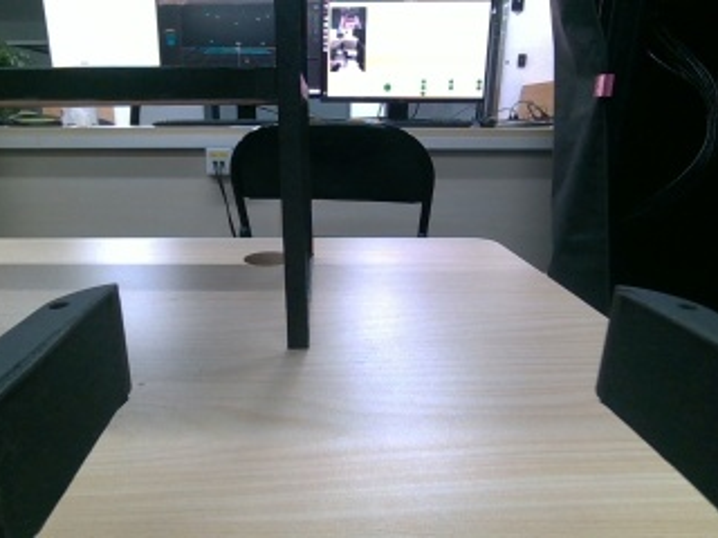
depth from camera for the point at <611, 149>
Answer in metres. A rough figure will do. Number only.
1.25
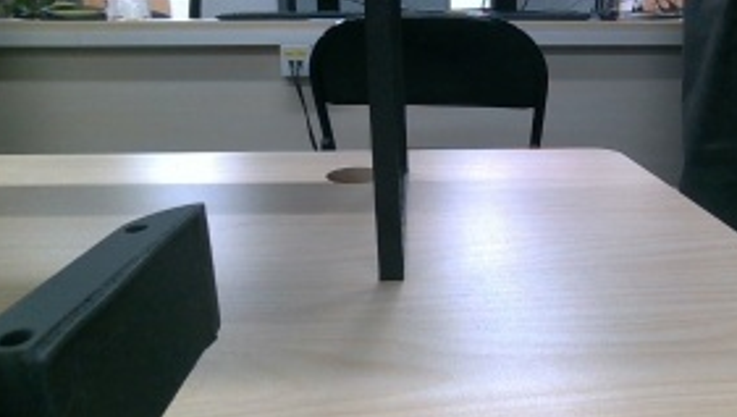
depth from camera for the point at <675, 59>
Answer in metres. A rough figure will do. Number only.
1.39
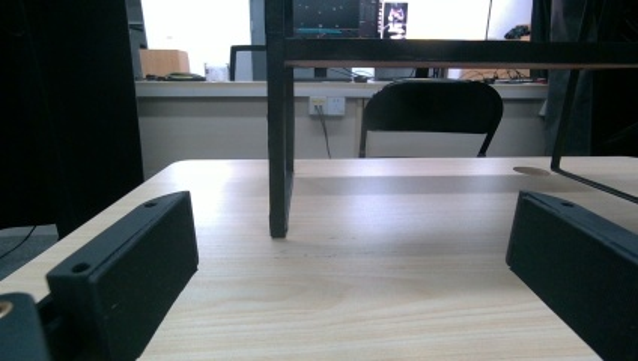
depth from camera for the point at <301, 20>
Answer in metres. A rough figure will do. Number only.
1.74
